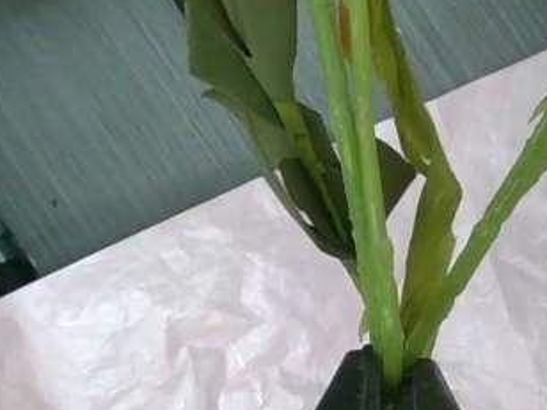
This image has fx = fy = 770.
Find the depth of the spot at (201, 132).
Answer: Approximately 37.7 cm.
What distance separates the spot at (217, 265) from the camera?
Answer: Approximately 34.9 cm.
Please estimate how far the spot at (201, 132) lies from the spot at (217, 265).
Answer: Approximately 6.7 cm.
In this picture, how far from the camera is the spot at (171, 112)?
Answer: Approximately 38.1 cm.
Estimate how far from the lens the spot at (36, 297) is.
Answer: Approximately 36.0 cm.
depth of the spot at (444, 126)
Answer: Approximately 33.5 cm.
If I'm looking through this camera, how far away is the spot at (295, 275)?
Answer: Approximately 34.8 cm.
